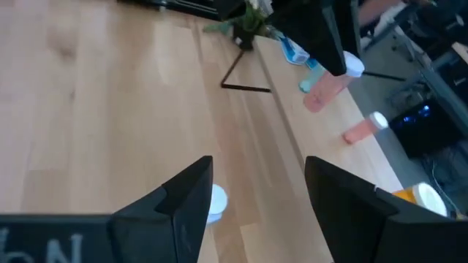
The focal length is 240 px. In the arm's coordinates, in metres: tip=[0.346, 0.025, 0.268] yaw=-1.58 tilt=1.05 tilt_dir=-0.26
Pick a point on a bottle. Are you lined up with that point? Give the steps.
Bottle: at (325, 88)
Where the gripper would land if it went straight down: (155, 255)
Gap right in the picture ≈ 0.092 m
Gap up in the picture ≈ 0.112 m
Picture right, in the arm's axes = (cos(yaw), sin(yaw)) = (cos(-1.58), sin(-1.58)) = (-0.009, -1.000)
Picture up, in the arm's axes = (-sin(yaw), cos(yaw)) = (1.000, -0.009)
Move = gap right * picture right + gap up * picture up = 0.092 * (-0.009, -1.000) + 0.112 * (1.000, -0.009) = (0.111, -0.093) m
Goal = tip + move = (0.346, 0.025) + (0.111, -0.093) = (0.457, -0.068) m
Distance to move = sqrt(0.111^2 + (-0.093)^2) = 0.145 m
Lined up (within 0.02 m)? 0.145 >= 0.02, so no
